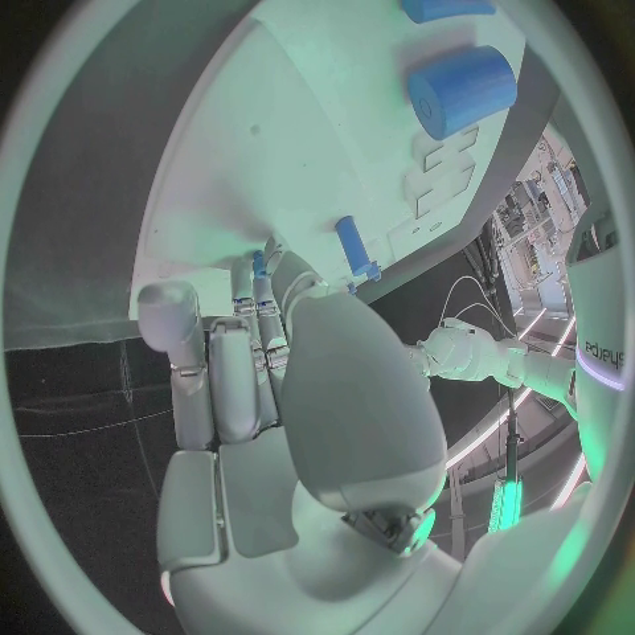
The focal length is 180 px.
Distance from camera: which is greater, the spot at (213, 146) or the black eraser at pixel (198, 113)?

Not in frame.

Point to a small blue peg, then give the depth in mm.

(352, 246), 132 millimetres

